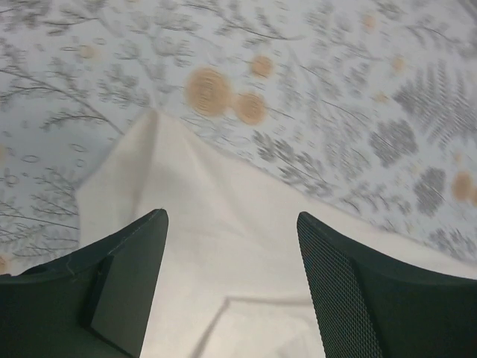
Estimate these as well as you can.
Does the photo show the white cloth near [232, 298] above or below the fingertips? below
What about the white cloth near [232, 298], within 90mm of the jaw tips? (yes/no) no
